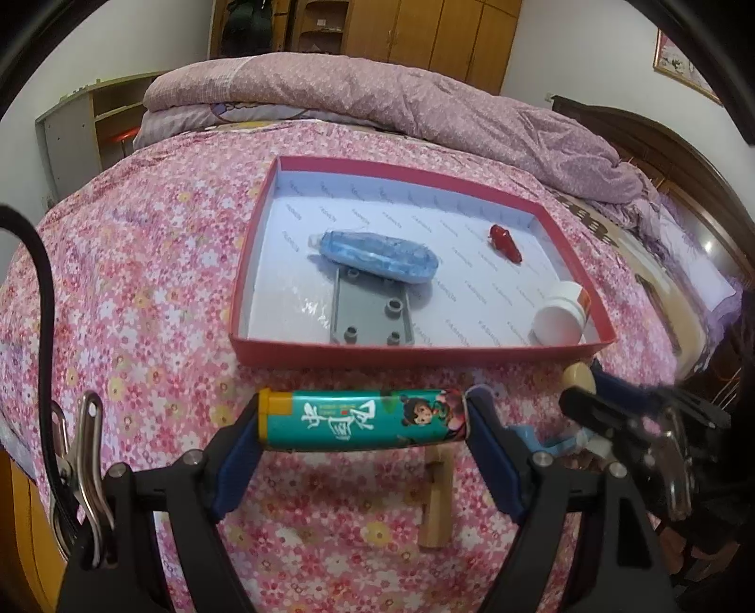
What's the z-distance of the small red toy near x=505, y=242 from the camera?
23 cm
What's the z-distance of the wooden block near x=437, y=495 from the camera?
12 cm
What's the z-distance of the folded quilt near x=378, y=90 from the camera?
54 cm
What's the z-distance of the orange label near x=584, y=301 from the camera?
17 cm
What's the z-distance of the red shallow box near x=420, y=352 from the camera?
14 cm
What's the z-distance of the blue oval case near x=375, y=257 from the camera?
18 cm
